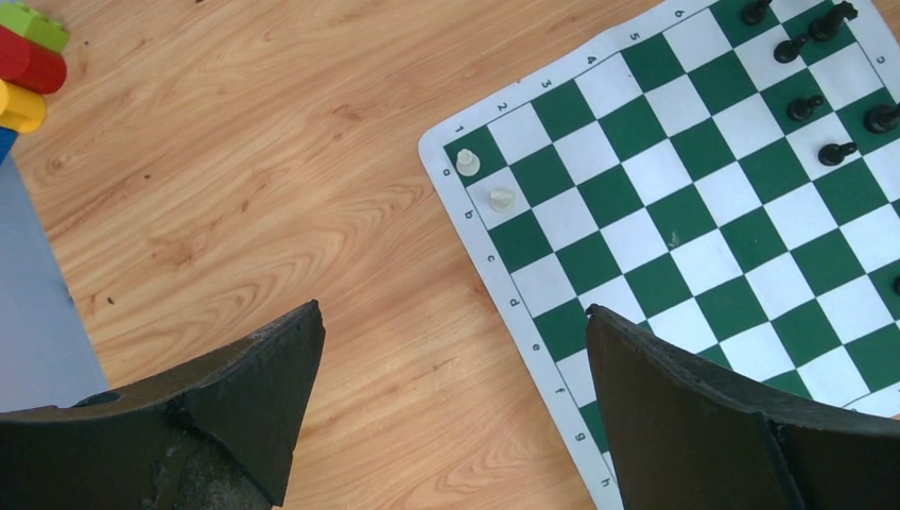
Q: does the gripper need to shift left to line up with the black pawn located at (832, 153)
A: no
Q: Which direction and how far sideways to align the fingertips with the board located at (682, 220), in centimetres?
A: right: 16.5
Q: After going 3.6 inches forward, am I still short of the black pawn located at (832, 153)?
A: yes
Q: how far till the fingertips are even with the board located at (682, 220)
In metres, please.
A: 0.152
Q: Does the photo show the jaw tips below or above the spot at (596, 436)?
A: above
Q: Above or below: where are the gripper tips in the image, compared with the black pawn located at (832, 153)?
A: below
